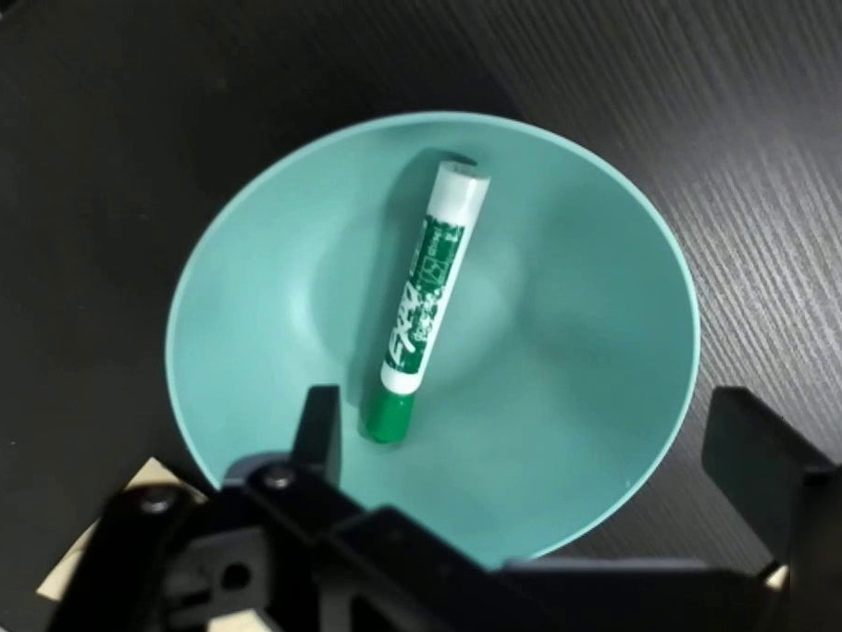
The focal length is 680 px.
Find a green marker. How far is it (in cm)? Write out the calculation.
Location: (431, 288)
Edge pixels: (402, 296), (445, 310)
Span in the image = sqrt((445 - 402)**2 + (310 - 296)**2) = 45 px
Actual span ~ 1.6 cm
Depth = focal length * actual span / span in the image = 680 * 1.6 / 45 = 24.2 cm
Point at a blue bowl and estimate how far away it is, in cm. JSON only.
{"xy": [583, 297], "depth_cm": 25.5}
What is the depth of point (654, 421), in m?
0.231
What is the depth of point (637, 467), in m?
0.235
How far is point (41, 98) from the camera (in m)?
0.237
